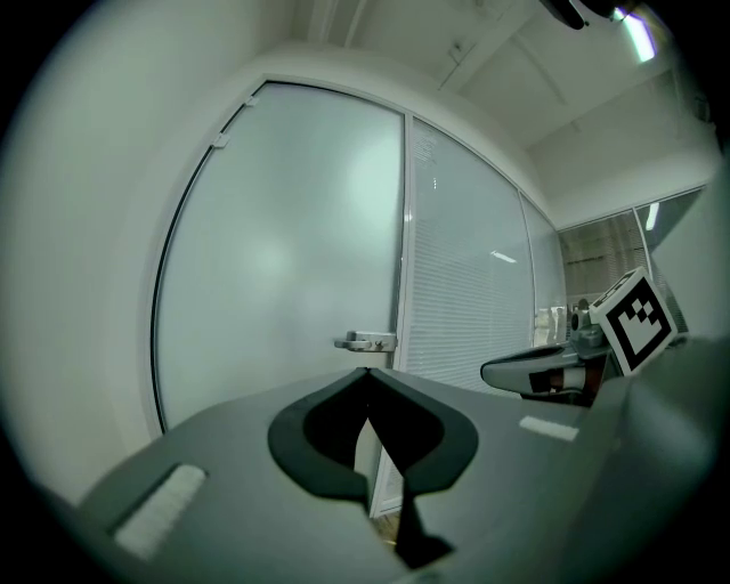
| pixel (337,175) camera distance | 58.3 cm |
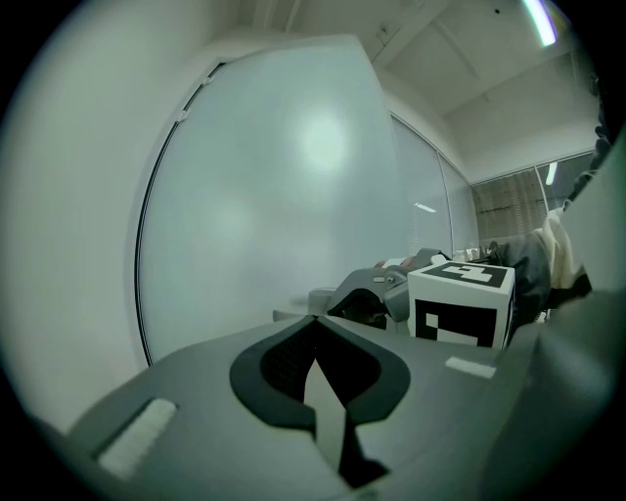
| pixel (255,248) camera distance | 51.7 cm |
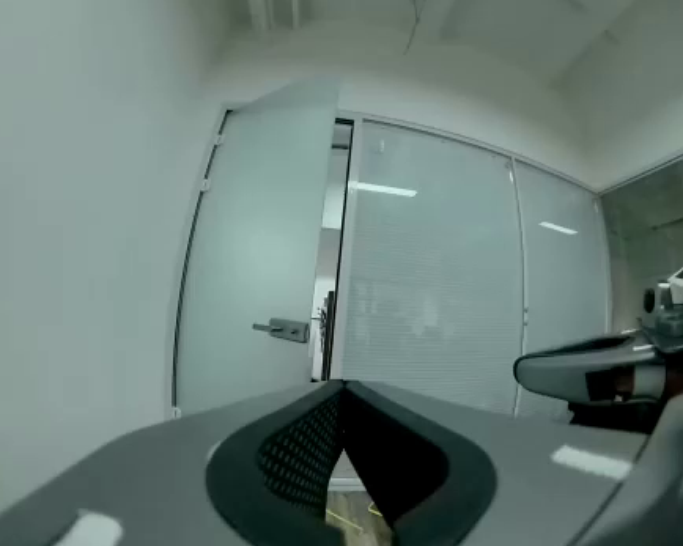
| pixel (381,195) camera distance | 129.5 cm |
